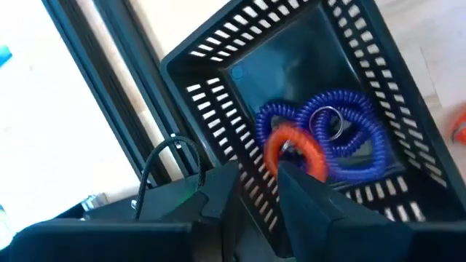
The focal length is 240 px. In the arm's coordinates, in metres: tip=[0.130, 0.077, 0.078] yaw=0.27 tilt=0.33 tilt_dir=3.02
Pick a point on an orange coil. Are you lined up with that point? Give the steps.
Orange coil: pixel (287, 133)
Where the gripper would land: (275, 141)
Offset right in the image ≈ 0.008 m
Offset up in the image ≈ 0.007 m
Image right, in the arm's axes = (cos(yaw), sin(yaw)) = (cos(0.27), sin(0.27)) = (0.964, 0.267)
Image up, in the arm's axes = (-sin(yaw), cos(yaw)) = (-0.267, 0.964)
Move = offset right × image right + offset up × image up = 0.008 × (0.964, 0.267) + 0.007 × (-0.267, 0.964) = (0.006, 0.009) m
New position = tip + move = (0.130, 0.077) + (0.006, 0.009) = (0.136, 0.086) m
Length of the move = √(0.006² + 0.009²) = 0.011 m
Lined up (within 0.02 m)? 0.011 < 0.02, so yes
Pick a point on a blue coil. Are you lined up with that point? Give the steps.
Blue coil: pixel (368, 173)
Where the gripper would land: (275, 141)
Offset right in the image ≈ 0.059 m
Offset up in the image ≈ -0.014 m
Image right, in the arm's axes = (cos(yaw), sin(yaw)) = (cos(0.27), sin(0.27)) = (0.964, 0.267)
Image up, in the arm's axes = (-sin(yaw), cos(yaw)) = (-0.267, 0.964)
Move = offset right × image right + offset up × image up = 0.059 × (0.964, 0.267) + (-0.014) × (-0.267, 0.964) = (0.061, 0.002) m
New position = tip + move = (0.130, 0.077) + (0.061, 0.002) = (0.191, 0.079) m
Length of the move = √(0.061² + 0.002²) = 0.061 m
Lined up (within 0.02 m)? 0.061 ≥ 0.02, so no
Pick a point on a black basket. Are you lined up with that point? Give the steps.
Black basket: pixel (285, 49)
Where the gripper would land: (275, 141)
Offset right in the image ≈ 0.003 m
Offset up in the image ≈ 0.063 m
Image right, in the arm's axes = (cos(yaw), sin(yaw)) = (cos(0.27), sin(0.27)) = (0.964, 0.267)
Image up, in the arm's axes = (-sin(yaw), cos(yaw)) = (-0.267, 0.964)
Move = offset right × image right + offset up × image up = 0.003 × (0.964, 0.267) + 0.063 × (-0.267, 0.964) = (-0.014, 0.062) m
New position = tip + move = (0.130, 0.077) + (-0.014, 0.062) = (0.116, 0.139) m
Length of the move = √((-0.014)² + 0.062²) = 0.064 m
Lined up (within 0.02 m)? 0.064 ≥ 0.02, so no
